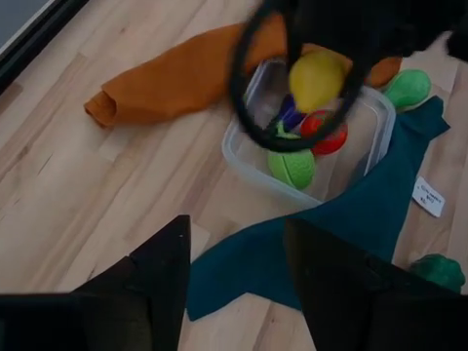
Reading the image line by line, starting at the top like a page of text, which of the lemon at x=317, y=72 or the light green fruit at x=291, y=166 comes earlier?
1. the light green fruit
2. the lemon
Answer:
2
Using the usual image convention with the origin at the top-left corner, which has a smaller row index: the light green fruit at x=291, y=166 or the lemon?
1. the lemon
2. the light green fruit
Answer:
1
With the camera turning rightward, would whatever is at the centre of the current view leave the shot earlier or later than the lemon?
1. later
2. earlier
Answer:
2
